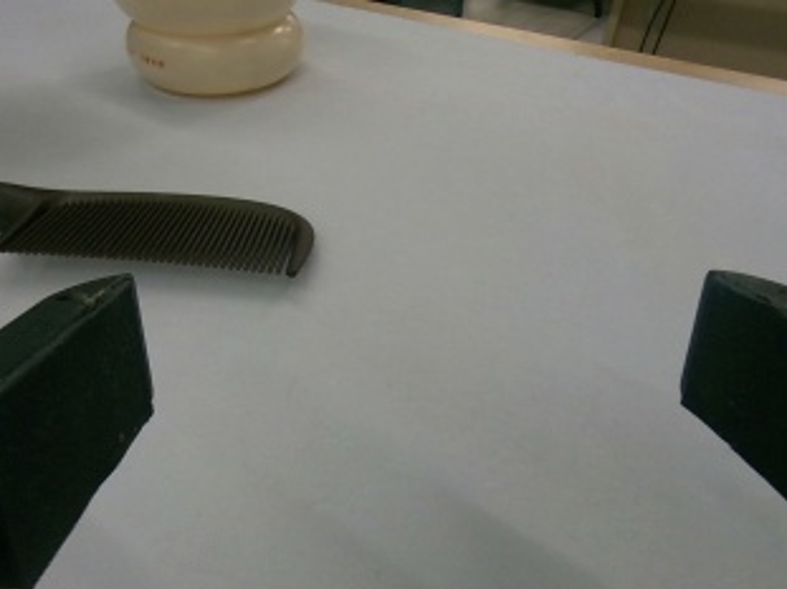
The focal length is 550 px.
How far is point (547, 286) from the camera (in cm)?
19.3
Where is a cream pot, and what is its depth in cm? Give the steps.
Position in the image: (211, 41)
Endpoints: (127, 48), (302, 48)
Size in pixels = 302 - 127 = 175 px
Actual size: about 9.7 cm
Distance = focal length * actual size / size in pixels = 550 * 9.7 / 175 = 30.5 cm
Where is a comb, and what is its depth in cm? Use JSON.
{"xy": [155, 228], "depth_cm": 20.2}
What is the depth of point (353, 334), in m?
0.175
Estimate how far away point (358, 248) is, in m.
0.208
